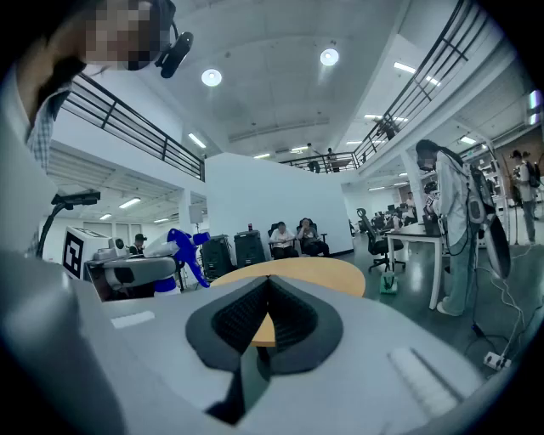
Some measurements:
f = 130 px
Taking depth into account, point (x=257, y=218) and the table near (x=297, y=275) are two hundred sixteen centimetres apart.
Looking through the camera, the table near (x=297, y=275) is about sixty-eight centimetres away.
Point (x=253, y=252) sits two hundred twenty centimetres from the camera.
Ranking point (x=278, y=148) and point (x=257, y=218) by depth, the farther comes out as point (x=278, y=148).
